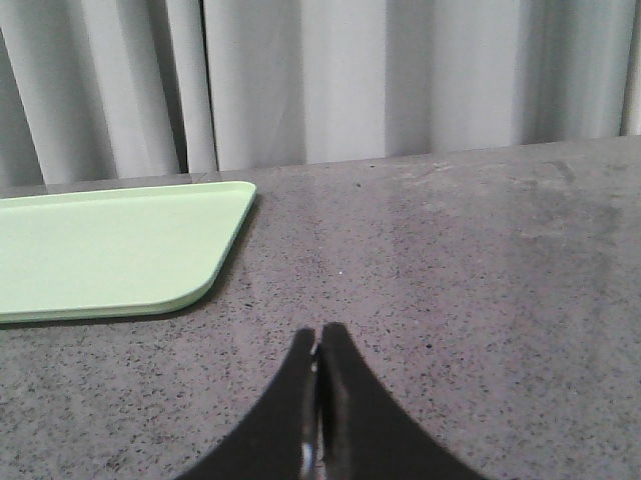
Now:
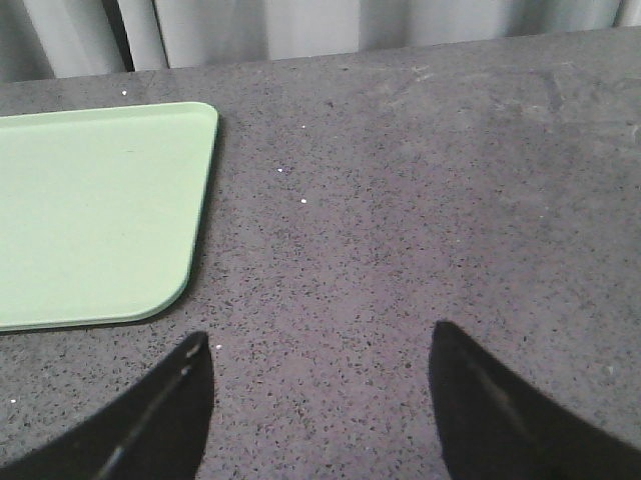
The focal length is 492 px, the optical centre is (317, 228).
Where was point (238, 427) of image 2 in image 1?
[247, 392]
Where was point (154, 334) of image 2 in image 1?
[173, 326]
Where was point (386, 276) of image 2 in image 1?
[407, 285]
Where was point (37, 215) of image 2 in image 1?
[82, 251]
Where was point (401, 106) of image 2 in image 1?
[423, 184]
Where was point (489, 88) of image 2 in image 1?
[505, 172]
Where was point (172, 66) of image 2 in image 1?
[221, 169]
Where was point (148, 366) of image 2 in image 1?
[163, 348]
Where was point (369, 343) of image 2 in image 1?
[388, 330]
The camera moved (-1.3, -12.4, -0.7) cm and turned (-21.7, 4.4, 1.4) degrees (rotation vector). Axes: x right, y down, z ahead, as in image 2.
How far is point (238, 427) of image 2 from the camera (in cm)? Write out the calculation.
In image 1: (247, 392)
Lens distortion: small
With the camera's turn undone = (247, 392) rotated by (21.7, -4.4, -1.4) degrees = (214, 203)
Disparity in y = 203 - 427 = -224 px
Pixels from centre = 203 - 228 = -25 px
Depth = (focal length * move down - pixels from centre * move ahead) / disparity = (492 * (-12.4) - (-25) * (-0.7)) / (-224) = (-6100.8 - 17.5) / (-224) = -6118.3 / (-224) = 27.3 cm
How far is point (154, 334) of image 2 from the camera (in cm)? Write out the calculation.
In image 1: (173, 326)
Lens distortion: small
With the camera's turn undone = (173, 326) rotated by (21.7, -4.4, -1.4) degrees = (131, 141)
Disparity in y = 141 - 334 = -193 px
Pixels from centre = 141 - 228 = -87 px
Depth = (focal length * move down - pixels from centre * move ahead) / disparity = (492 * (-12.4) - (-87) * (-0.7)) / (-193) = (-6100.8 - 60.9) / (-193) = -6161.7 / (-193) = 31.9 cm
